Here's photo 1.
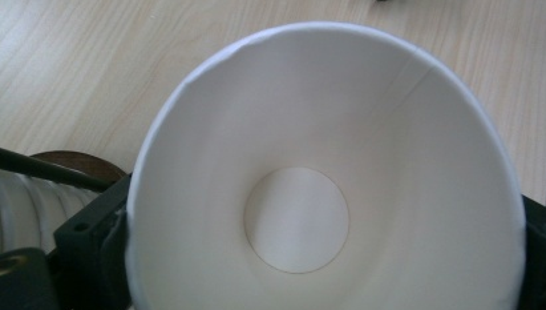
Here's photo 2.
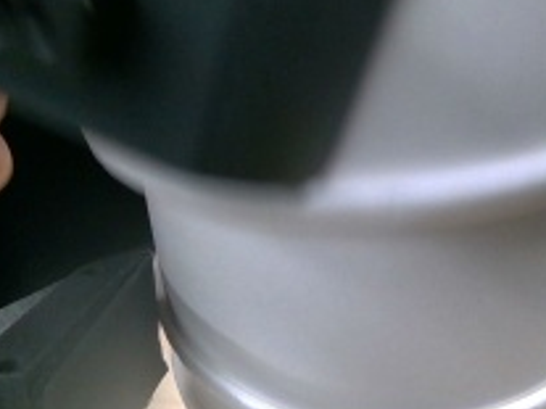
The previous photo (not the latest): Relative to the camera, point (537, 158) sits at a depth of 0.184 metres.
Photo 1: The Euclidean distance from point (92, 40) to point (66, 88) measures 0.038 metres.
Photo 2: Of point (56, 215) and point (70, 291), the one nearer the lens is point (70, 291).
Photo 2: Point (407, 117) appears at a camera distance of 0.051 metres.
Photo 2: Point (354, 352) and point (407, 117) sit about 0.029 metres from each other.
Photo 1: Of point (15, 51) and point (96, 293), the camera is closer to point (96, 293).
